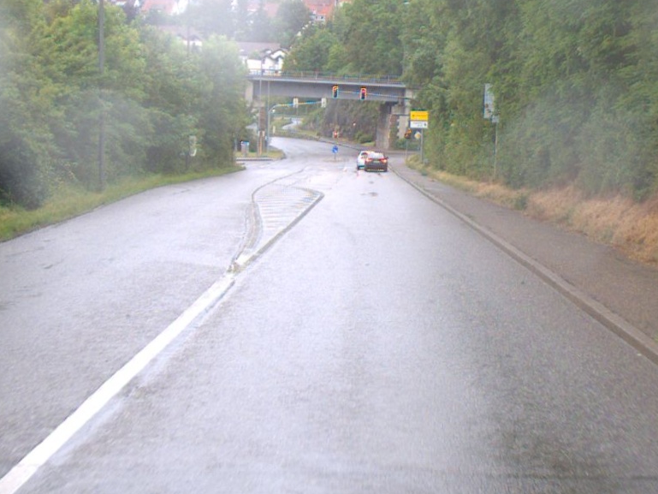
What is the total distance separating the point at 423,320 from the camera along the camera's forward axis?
12560 mm

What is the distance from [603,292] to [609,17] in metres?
16.3

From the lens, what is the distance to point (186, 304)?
13.7 m

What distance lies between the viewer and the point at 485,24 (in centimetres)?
4952

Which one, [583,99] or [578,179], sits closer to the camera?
[578,179]

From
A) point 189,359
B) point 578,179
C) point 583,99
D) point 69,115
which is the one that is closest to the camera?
point 189,359

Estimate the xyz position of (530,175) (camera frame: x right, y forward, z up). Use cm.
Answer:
(638, 4357, 215)

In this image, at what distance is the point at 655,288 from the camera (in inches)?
611

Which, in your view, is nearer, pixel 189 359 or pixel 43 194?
pixel 189 359

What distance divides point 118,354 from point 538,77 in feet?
97.3

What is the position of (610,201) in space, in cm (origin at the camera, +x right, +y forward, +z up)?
(601, 2926, 92)

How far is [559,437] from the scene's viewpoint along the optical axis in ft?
24.9

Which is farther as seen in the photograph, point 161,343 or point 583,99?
point 583,99

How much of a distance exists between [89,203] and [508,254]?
63.6 ft

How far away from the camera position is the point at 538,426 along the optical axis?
7.92 m

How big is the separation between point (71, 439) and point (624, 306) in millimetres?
6955

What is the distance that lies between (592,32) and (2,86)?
14132mm

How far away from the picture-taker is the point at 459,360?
10.4m

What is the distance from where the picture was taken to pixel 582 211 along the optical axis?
1187 inches

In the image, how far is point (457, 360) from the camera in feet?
33.6

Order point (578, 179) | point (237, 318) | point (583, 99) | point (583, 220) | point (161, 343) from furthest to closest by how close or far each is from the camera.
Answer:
point (583, 99)
point (578, 179)
point (583, 220)
point (237, 318)
point (161, 343)

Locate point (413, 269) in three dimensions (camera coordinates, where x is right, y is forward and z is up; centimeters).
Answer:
(110, 1794, -27)

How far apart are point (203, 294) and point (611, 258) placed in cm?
732
